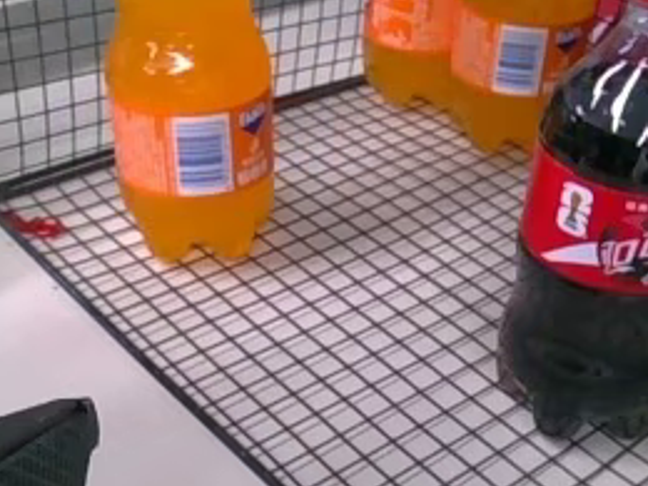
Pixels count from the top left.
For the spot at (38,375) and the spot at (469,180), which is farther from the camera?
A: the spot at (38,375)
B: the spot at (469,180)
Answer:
B: the spot at (469,180)
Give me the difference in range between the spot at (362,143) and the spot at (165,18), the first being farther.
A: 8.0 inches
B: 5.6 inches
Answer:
B: 5.6 inches
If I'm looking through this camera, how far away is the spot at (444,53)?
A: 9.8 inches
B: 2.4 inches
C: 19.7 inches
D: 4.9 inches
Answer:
C: 19.7 inches
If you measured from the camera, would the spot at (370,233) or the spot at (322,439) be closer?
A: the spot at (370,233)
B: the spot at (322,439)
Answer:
B: the spot at (322,439)
